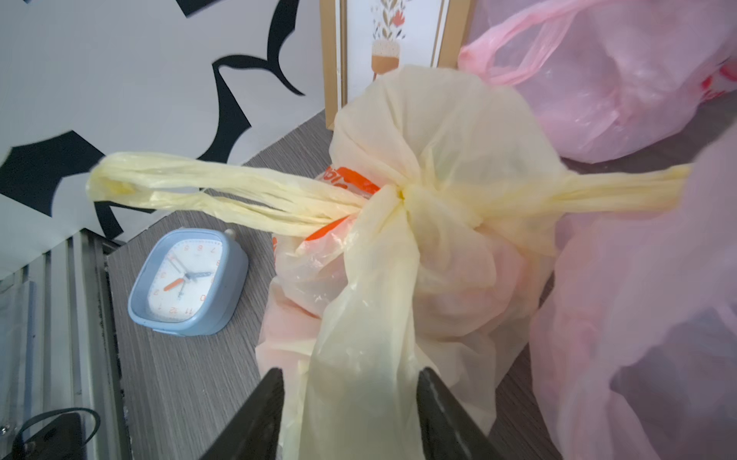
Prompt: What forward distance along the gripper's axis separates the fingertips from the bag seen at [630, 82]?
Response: The approach-axis offset between the TCP and the bag seen at [630, 82] is 0.123 m.

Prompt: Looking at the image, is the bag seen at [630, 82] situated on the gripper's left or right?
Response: The bag seen at [630, 82] lies to the gripper's right.

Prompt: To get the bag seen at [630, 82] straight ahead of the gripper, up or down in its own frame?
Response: For pointing at the bag seen at [630, 82], the required vertical shift in the end effector's frame is up.

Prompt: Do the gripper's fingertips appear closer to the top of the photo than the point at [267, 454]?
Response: Yes.

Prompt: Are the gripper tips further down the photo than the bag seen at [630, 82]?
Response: Yes.

